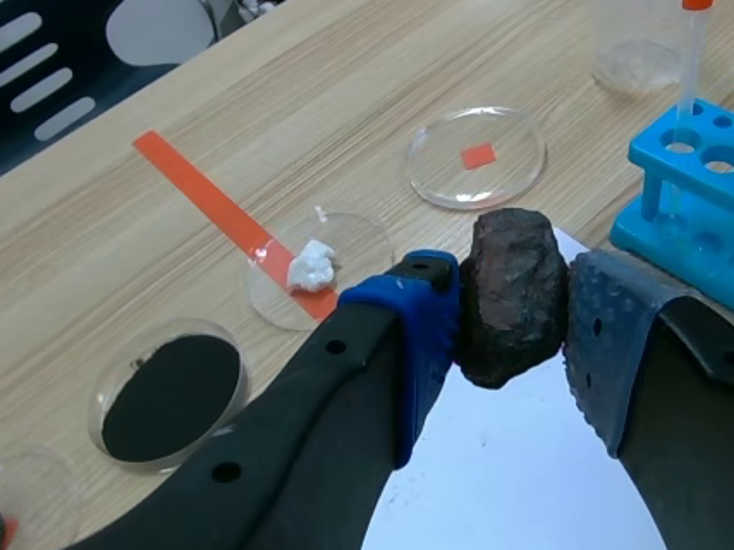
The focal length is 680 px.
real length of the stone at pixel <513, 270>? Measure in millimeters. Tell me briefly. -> Somewhere around 33 millimeters.
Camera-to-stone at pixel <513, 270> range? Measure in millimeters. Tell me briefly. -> About 120 millimeters from the camera.
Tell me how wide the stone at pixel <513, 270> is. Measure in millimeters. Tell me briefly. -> The stone at pixel <513, 270>: about 20 millimeters.
